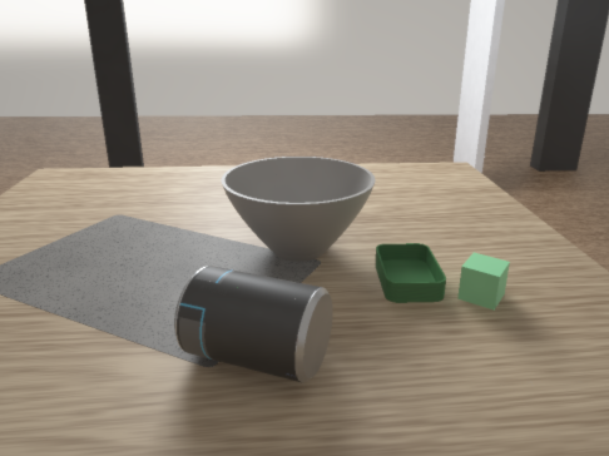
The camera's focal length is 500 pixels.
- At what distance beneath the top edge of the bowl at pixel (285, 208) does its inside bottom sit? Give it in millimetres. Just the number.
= 90
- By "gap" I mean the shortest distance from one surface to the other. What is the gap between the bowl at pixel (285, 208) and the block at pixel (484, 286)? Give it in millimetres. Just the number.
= 125
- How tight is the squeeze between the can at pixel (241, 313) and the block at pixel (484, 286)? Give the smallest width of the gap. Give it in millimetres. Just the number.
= 156
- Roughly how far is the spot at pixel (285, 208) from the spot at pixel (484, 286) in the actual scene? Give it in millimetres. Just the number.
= 213
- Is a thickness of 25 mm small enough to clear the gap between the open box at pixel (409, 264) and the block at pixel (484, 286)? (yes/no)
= No.
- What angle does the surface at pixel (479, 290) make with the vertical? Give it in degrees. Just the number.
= 0
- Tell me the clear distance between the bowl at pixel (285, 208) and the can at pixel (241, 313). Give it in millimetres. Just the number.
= 91
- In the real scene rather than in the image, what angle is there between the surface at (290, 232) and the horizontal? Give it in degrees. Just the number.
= 59
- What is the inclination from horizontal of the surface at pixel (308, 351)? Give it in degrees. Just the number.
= 89
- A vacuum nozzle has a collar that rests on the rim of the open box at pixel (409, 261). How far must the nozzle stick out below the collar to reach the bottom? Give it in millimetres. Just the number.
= 21
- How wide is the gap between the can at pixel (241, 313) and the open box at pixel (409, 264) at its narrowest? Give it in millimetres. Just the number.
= 98
